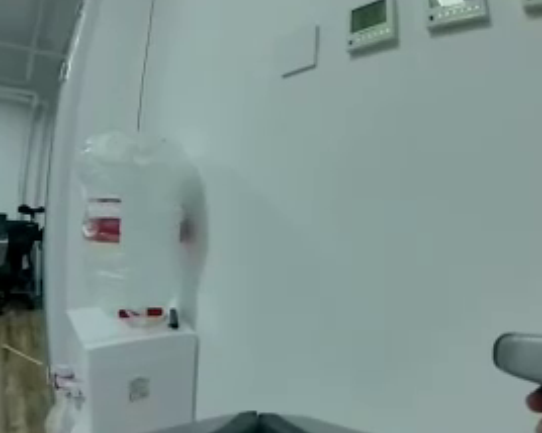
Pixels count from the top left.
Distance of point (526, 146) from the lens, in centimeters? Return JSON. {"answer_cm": 30.5}
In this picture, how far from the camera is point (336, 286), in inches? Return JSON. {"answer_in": 18.6}
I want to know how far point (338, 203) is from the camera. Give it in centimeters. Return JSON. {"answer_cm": 48.9}
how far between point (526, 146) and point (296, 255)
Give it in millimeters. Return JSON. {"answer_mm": 378}
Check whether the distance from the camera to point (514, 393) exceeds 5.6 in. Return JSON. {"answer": true}
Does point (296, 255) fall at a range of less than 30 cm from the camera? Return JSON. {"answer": false}
